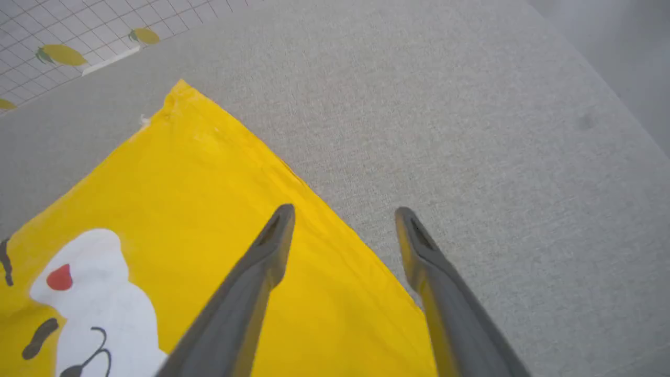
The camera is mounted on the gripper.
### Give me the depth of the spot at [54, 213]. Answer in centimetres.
23.7 cm

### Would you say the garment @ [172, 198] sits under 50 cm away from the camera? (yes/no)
yes

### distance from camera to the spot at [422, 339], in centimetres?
15.3 cm

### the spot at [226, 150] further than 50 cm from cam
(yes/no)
no

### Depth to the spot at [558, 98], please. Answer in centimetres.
20.2 cm

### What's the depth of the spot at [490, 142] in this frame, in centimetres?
19.6 cm

